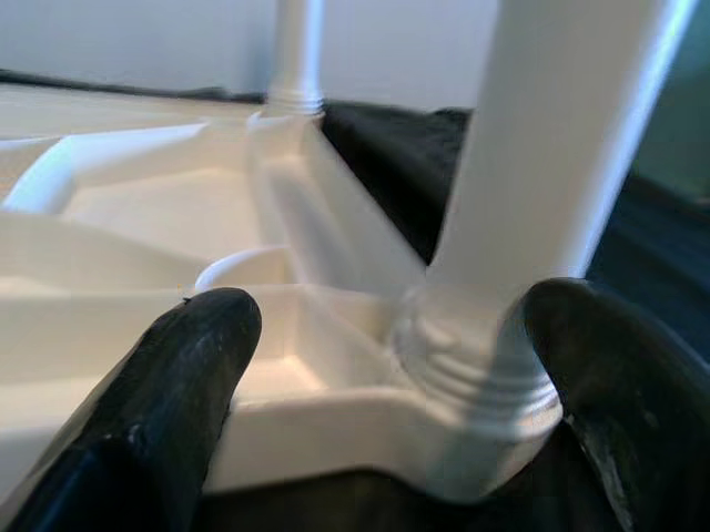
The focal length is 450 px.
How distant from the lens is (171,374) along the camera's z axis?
0.07 m

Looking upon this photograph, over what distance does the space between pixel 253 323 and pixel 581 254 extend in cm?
7.5

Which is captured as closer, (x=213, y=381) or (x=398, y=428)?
(x=213, y=381)

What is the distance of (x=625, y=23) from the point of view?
0.08m

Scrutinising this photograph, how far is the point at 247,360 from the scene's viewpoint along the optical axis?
0.10 meters

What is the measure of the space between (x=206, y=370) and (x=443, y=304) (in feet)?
0.21

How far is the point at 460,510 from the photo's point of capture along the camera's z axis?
0.396 feet

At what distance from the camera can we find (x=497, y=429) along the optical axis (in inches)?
4.38

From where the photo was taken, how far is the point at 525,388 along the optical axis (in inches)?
4.25

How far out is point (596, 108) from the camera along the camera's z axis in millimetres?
86

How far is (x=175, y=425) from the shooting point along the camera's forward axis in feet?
0.21

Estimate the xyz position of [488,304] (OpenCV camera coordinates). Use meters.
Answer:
(0.031, 0.010, 0.103)

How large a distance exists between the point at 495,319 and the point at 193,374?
66mm

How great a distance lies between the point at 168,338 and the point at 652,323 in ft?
0.26

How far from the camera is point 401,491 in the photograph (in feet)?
0.40

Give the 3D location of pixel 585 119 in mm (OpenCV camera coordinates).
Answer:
(45, -28, 87)

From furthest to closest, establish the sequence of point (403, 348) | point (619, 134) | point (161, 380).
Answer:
1. point (403, 348)
2. point (619, 134)
3. point (161, 380)

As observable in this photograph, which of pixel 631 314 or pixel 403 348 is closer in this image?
pixel 631 314

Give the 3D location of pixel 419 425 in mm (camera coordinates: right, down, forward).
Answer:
(17, 42, 115)

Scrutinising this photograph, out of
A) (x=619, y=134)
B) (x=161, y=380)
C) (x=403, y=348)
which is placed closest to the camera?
(x=161, y=380)

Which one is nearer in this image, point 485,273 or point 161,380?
point 161,380
